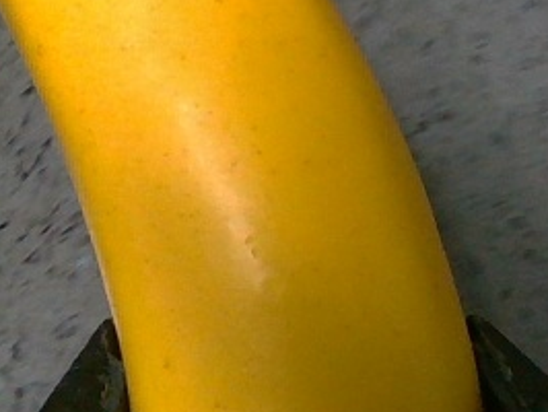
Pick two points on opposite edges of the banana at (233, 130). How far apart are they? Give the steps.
Actual size ≈ 3.2 cm
Opposite edges: (74, 177), (378, 88)
Apparent size = √((378 − 74)² + (177 − 88)²) = 317 px
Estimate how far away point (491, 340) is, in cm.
8.8
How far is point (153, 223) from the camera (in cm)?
7.7
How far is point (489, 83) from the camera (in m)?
0.140
